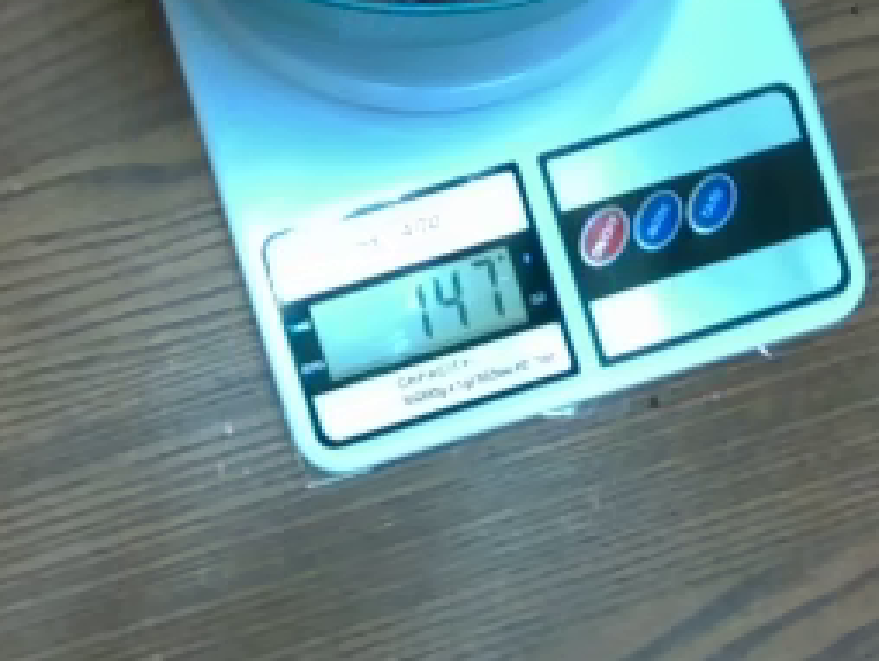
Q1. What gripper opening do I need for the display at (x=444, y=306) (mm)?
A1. 21 millimeters

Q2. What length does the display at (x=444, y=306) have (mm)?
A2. 51 millimeters

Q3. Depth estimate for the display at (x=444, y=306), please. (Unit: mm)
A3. 283 millimeters

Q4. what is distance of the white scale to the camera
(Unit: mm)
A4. 284 millimeters

